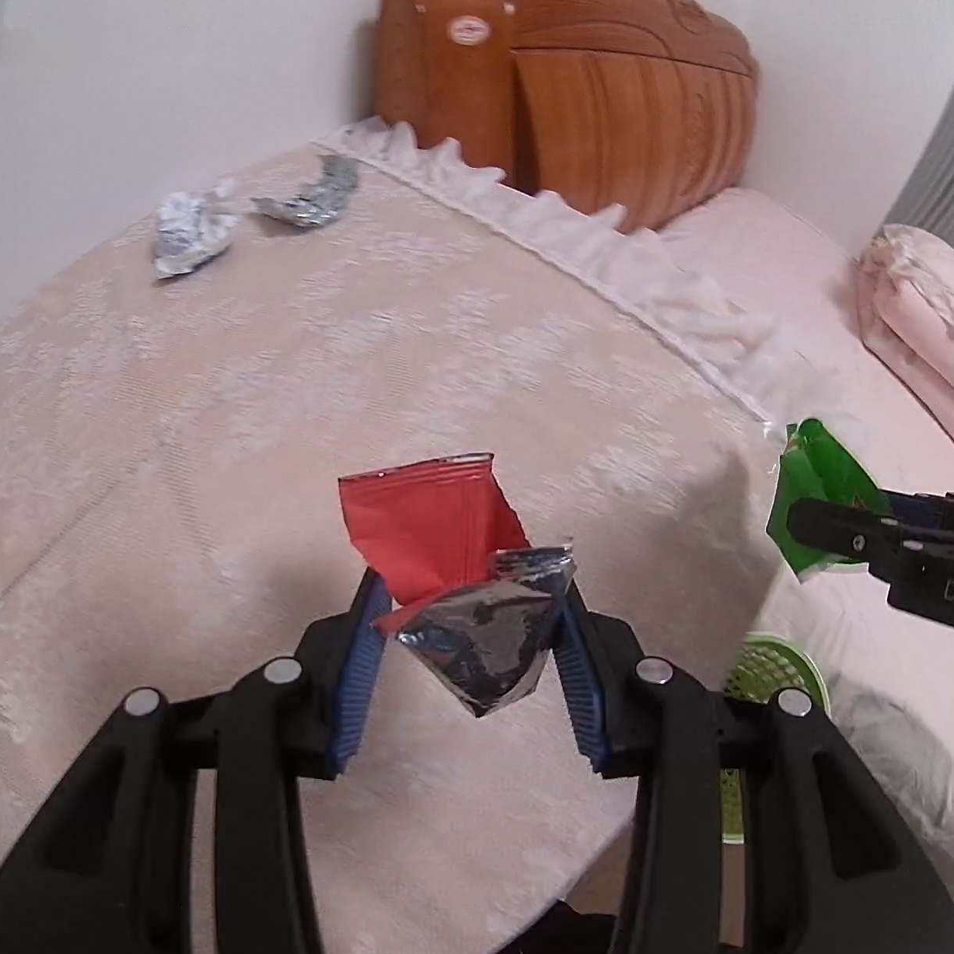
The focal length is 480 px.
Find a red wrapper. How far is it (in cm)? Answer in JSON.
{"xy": [428, 525], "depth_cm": 10.5}
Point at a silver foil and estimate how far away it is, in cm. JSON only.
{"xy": [320, 203], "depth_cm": 35.6}
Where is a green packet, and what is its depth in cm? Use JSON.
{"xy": [817, 466], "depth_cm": 15.1}
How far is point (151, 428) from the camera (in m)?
0.234
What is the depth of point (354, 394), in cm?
25.5
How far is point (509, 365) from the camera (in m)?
0.274
